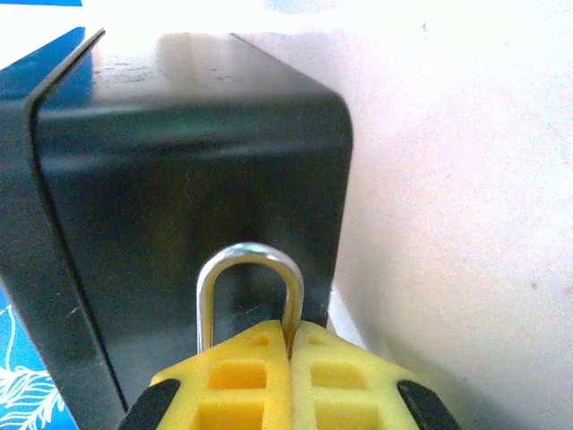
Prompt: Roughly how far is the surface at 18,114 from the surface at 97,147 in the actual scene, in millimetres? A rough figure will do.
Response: My estimate is 14 mm.

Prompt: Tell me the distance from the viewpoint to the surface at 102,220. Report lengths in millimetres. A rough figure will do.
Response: It's roughly 75 mm from the lens.

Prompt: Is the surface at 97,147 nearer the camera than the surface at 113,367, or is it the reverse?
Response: Pretty sure it's the surface at 97,147.

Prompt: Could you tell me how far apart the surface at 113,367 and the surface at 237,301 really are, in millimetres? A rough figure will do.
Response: approx 39 mm

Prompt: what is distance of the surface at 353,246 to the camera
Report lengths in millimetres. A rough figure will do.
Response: Approximately 98 mm.

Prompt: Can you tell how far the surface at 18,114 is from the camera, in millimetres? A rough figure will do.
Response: About 63 mm from the camera.

